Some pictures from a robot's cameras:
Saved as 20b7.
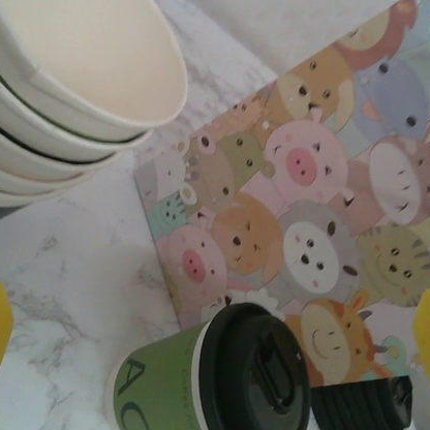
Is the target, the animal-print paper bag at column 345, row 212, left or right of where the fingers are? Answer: right
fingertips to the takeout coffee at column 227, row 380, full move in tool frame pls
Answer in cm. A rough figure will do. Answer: right 1, down 12, forward 6
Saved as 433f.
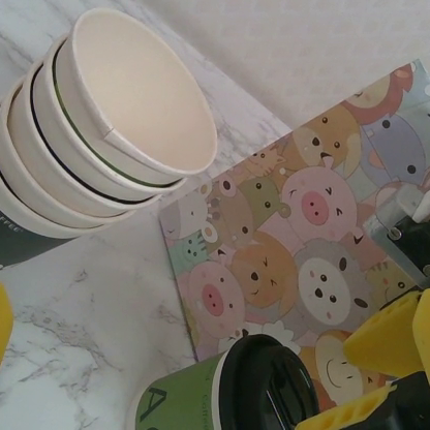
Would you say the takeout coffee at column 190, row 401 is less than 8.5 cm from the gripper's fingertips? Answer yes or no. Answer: no
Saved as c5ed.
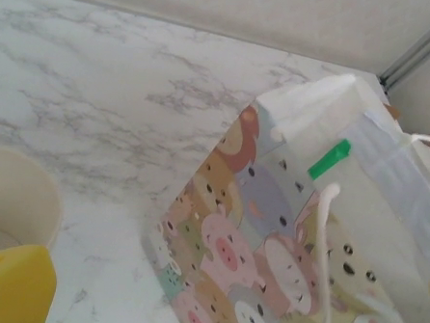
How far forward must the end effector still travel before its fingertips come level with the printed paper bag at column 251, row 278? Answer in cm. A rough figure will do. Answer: 12
